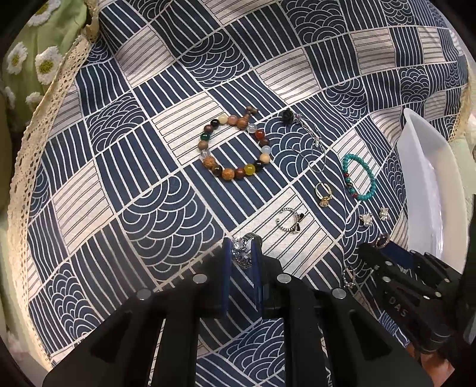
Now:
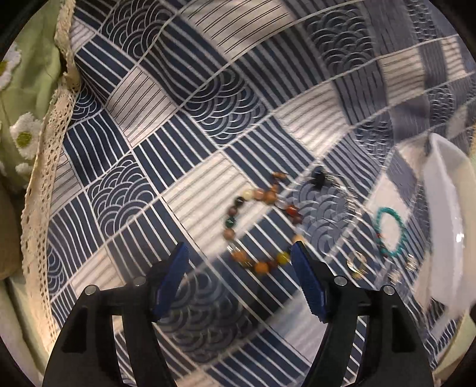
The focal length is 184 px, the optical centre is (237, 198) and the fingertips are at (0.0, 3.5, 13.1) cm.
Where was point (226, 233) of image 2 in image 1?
[200, 144]
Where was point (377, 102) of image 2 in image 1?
[349, 71]
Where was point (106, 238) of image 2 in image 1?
[96, 153]
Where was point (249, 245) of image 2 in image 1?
[219, 156]
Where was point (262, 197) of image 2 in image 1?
[235, 122]
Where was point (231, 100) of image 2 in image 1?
[220, 56]
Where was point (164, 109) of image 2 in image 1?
[164, 60]
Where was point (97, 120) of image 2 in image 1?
[106, 65]
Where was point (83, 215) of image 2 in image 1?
[78, 138]
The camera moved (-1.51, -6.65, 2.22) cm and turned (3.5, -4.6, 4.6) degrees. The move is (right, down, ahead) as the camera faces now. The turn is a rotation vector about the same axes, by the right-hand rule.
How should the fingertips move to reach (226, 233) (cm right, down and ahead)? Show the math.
Same point in image 1: (200, 144)
Lens distortion: small
With the camera's turn undone = (200, 144) rotated by (-3.5, 4.6, -4.6) degrees = (212, 159)
Disparity in y = 159 − 233 = -74 px
Pixels from centre = 159 − 198 = -39 px
Depth = (focal length × move down − pixels from centre × move ahead) / disparity = (184 × (-6.65) − (-39) × 2.22) / (-74) = (-1223.6 − (-86.58)) / (-74) = -1137.02 / (-74) = 15.4 cm
Right of the camera = (x − centre x) × depth / focal length = (226 − 237) × 15.4 / 184 = -0.9 cm
Down from the camera = (y − centre y) × depth / focal length = (233 − 198) × 15.4 / 184 = 2.9 cm
Offset = (right, down, depth) − fingertips = (-0.9, 2.9, 15.4) − (0.0, 3.5, 13.1) = (-0.9, -0.6, 2.3) cm
Between the fingers? no
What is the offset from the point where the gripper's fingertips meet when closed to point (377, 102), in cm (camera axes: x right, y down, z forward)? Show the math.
Same point in image 1: (349, 71)
Lens distortion: too large to triangulate
Depth ≈ 15.4 cm
Right of the camera ≈ 17.5 cm
Down from the camera ≈ -11.9 cm
Offset = (right, down, depth) − fingertips = (17.5, -11.9, 15.4) − (0.0, 3.5, 13.1) = (17.5, -15.4, 2.3) cm
Between the fingers? no
